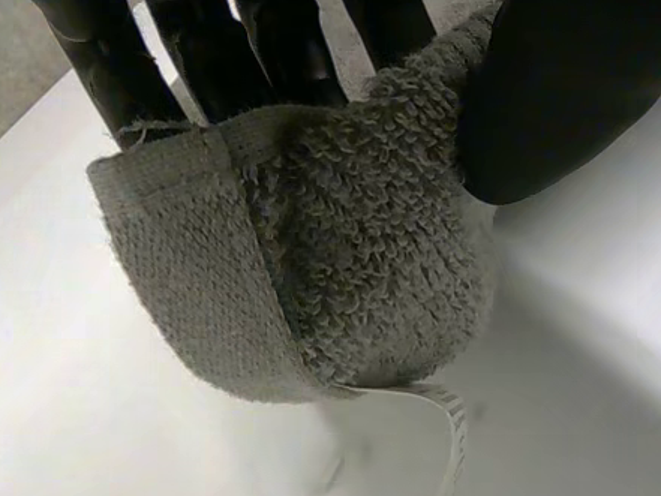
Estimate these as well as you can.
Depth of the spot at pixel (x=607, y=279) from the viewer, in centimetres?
21.2 centimetres
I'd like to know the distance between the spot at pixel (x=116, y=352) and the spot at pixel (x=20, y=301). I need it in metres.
0.131 metres
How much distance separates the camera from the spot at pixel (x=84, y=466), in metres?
0.279 metres
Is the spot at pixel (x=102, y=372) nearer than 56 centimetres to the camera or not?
Yep
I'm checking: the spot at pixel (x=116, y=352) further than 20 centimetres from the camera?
Yep
